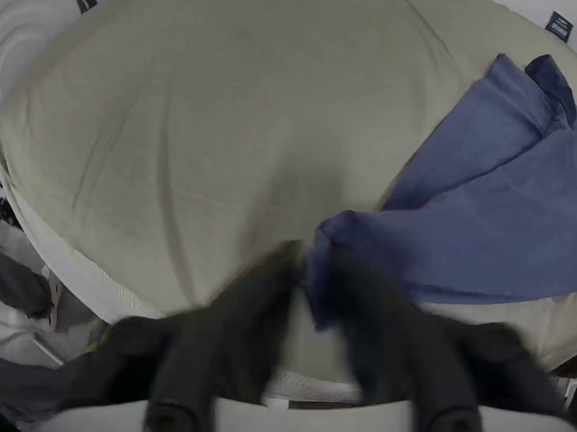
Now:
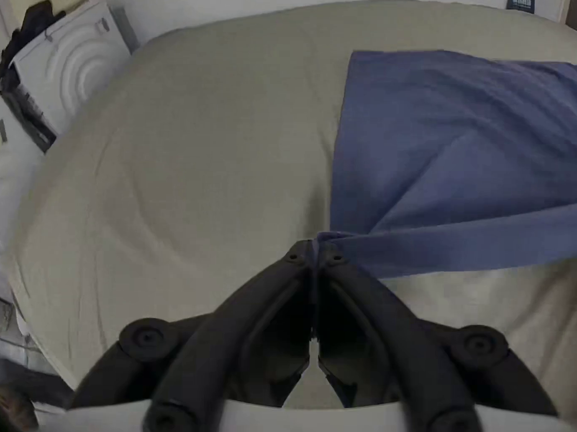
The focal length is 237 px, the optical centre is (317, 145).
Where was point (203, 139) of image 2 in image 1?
[318, 6]
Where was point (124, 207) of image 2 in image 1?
[225, 32]
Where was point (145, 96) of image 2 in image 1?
out of view
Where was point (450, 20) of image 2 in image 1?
[501, 14]
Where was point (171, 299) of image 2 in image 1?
[296, 96]
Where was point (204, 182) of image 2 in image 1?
[327, 28]
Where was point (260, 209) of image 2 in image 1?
[385, 54]
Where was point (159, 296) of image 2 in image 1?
[278, 94]
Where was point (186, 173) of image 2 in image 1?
[305, 20]
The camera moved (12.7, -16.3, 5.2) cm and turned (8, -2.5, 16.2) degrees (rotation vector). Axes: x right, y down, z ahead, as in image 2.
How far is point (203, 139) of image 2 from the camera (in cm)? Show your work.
In image 1: (318, 6)
Lens distortion: too large to triangulate
Depth by eye ≈ 32.1 cm
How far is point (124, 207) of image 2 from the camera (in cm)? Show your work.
In image 1: (225, 32)
Lens distortion: too large to triangulate
Depth by eye ≈ 25.5 cm
